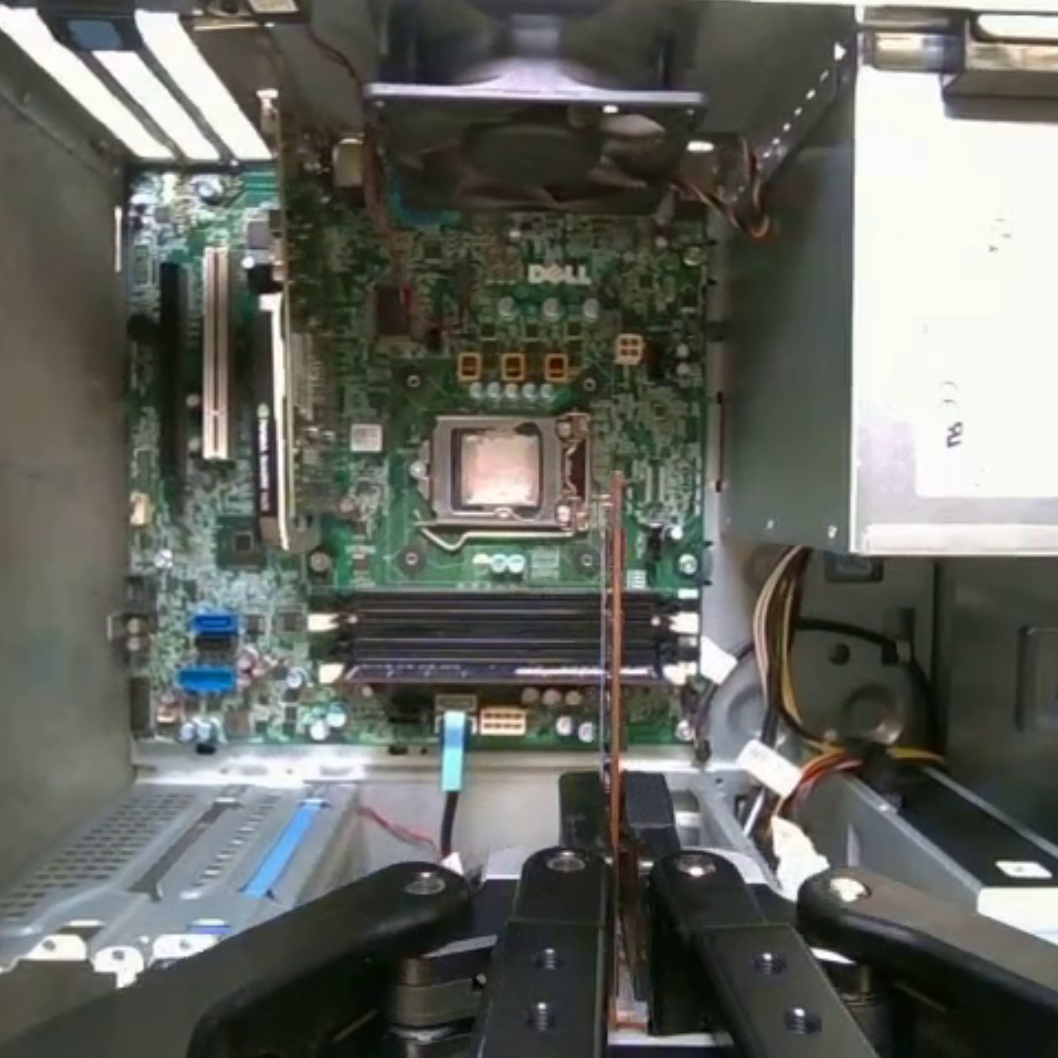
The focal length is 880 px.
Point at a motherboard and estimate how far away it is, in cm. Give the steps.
Pixel: (394, 405)
Endpoints: (130, 441), (702, 454)
Apparent size = sqrt((702 - 130)**2 + (454 - 441)**2) = 572 px
Physical size ~ 24.2 cm
Distance = focal length * physical size / apparent size = 880 * 24.2 / 572 = 37.2 cm
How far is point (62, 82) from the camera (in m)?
0.29
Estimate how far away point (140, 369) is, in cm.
36.5
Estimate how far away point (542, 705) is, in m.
0.37
